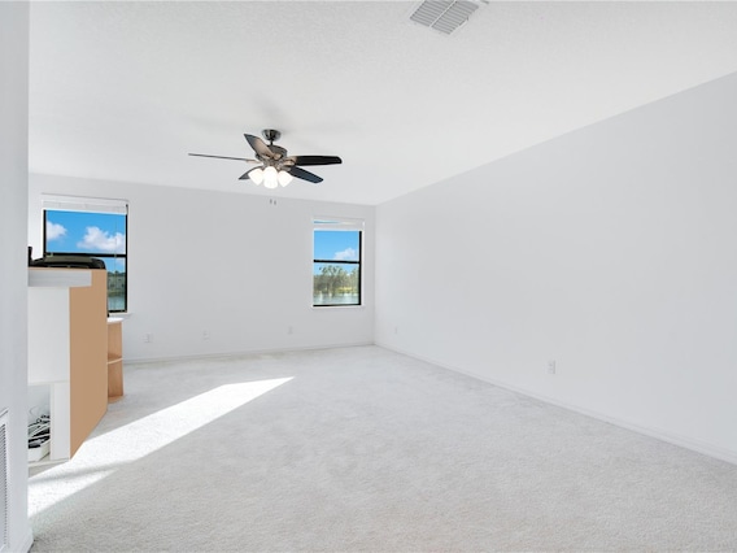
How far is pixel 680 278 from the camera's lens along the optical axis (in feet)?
9.07

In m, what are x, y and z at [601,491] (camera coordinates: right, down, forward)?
(1.26, 1.16, 2.17)

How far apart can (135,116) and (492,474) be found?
366 cm

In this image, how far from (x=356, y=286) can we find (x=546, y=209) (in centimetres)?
392

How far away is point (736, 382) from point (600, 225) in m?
1.43

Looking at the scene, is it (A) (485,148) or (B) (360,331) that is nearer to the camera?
(A) (485,148)

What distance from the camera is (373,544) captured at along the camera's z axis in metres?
1.79

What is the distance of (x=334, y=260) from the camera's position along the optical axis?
7.02 metres

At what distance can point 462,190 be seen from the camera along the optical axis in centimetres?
499

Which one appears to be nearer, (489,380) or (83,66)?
(83,66)

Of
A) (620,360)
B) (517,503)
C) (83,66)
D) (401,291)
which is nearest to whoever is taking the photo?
(517,503)

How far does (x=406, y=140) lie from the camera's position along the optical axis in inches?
150

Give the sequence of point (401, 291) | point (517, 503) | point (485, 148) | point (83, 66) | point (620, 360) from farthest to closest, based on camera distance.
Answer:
point (401, 291), point (485, 148), point (620, 360), point (83, 66), point (517, 503)

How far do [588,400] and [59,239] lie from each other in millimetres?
6351

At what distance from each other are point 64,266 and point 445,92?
299cm

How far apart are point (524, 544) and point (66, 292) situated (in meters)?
2.90

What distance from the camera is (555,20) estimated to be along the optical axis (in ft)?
6.61

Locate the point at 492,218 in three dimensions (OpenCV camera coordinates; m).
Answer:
(1.38, -0.64, 4.51)

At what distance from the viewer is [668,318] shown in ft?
9.29

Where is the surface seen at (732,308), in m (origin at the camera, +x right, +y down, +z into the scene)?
(2.30, 0.20, 2.50)

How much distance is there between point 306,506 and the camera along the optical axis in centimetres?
209

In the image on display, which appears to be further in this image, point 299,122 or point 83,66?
point 299,122

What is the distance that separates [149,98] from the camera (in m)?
3.00
